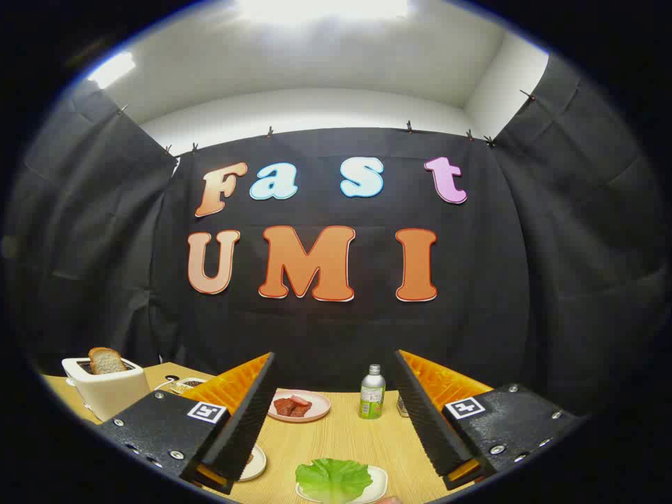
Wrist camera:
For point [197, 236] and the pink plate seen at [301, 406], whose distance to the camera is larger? point [197, 236]
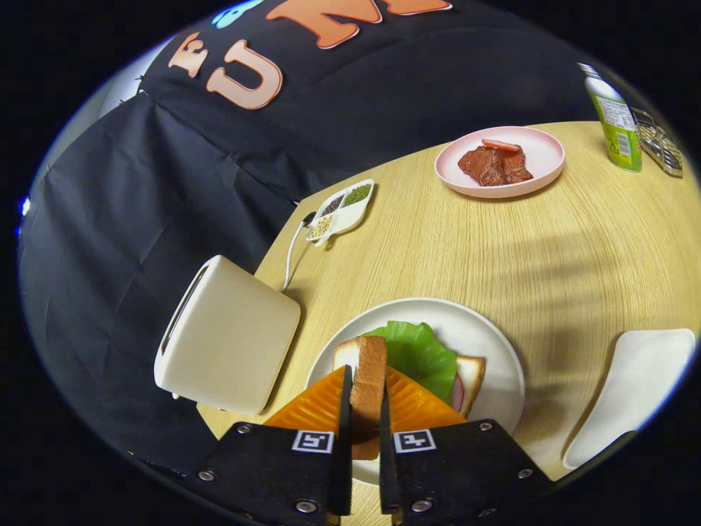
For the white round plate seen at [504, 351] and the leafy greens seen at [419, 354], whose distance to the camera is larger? leafy greens
